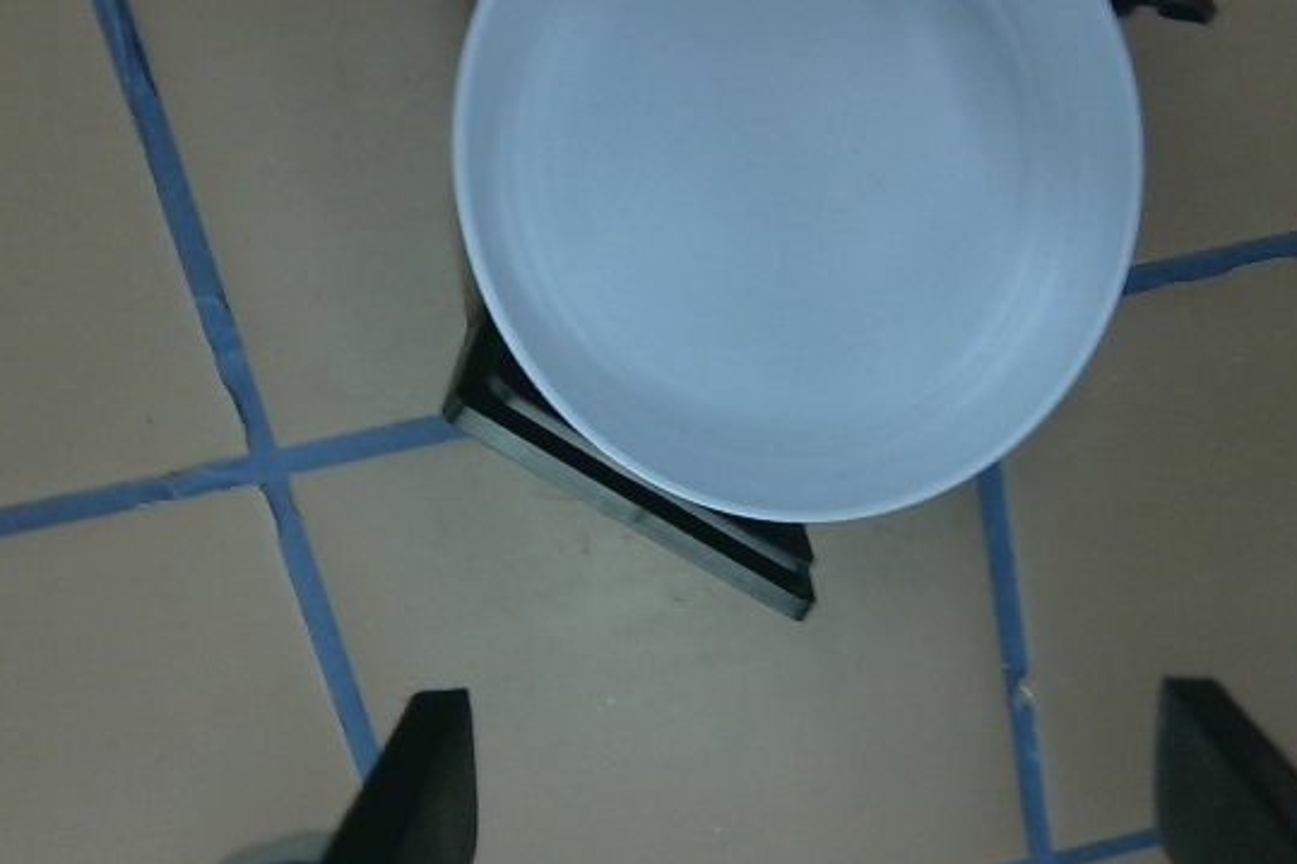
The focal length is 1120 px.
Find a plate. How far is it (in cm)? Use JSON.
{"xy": [800, 114], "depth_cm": 33.7}
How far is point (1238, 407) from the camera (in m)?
0.411
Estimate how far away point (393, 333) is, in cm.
36.4
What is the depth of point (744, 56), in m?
0.329
